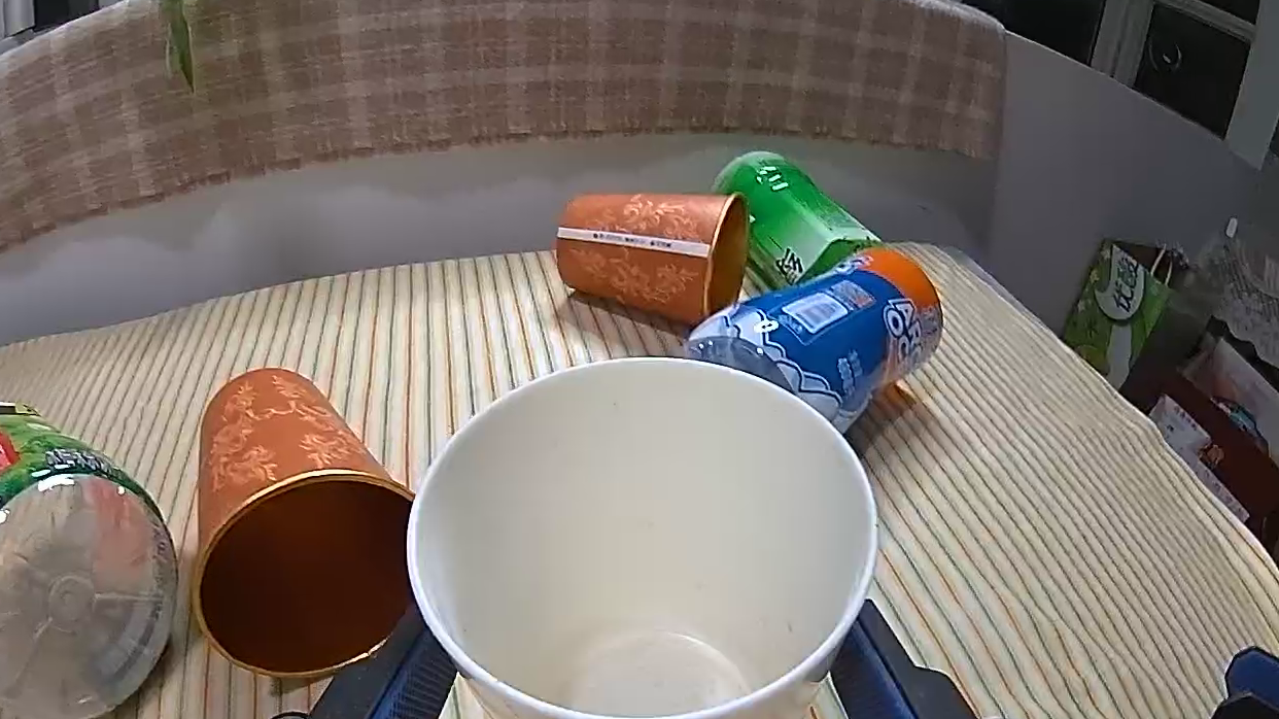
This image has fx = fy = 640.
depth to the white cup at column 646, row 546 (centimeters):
14.8
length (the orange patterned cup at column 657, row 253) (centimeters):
10.0
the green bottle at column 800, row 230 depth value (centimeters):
31.4
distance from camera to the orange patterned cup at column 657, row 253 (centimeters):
28.4
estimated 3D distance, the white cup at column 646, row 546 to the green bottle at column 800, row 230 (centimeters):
23.0
